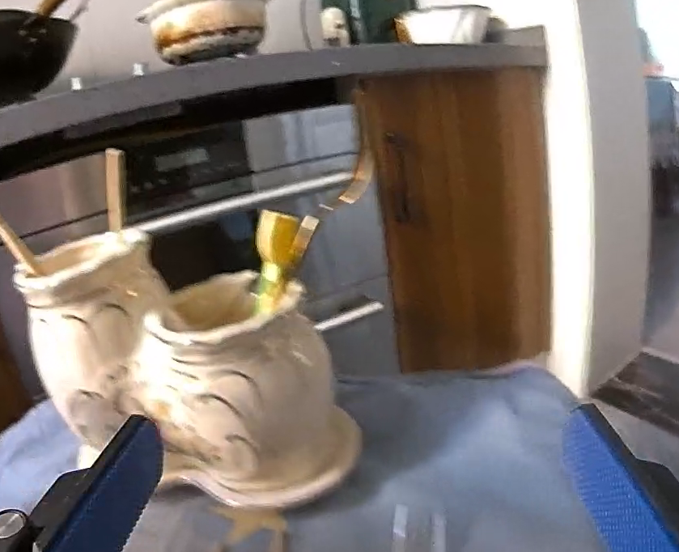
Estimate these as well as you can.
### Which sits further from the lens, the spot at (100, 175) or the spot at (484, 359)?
The spot at (484, 359).

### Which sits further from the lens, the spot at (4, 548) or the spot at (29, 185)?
The spot at (29, 185).

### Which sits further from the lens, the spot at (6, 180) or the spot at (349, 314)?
The spot at (349, 314).

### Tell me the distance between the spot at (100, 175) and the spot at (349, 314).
Around 16.3 inches.

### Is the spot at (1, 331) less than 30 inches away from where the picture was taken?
Yes.

